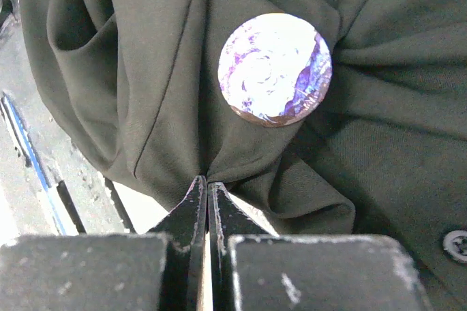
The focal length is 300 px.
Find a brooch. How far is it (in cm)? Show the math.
Pixel: (275, 69)
Edges: (257, 122), (292, 16)
Size in pixels = √((292 - 257)² + (122 - 16)²) = 112 px
True size ≈ 4.3 cm
Distance = focal length × true size / size in pixels = 300 × 4.3 / 112 = 11.5 cm
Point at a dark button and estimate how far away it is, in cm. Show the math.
Pixel: (463, 245)
Edges: (464, 230), (464, 263)
Size in pixels = 263 - 230 = 33 px
True size ≈ 1.4 cm
Distance = focal length × true size / size in pixels = 300 × 1.4 / 33 = 12.7 cm
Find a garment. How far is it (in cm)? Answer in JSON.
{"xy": [401, 154], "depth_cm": 13.7}
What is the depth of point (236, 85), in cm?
11.7
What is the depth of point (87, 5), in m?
0.192
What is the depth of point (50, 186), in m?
0.245
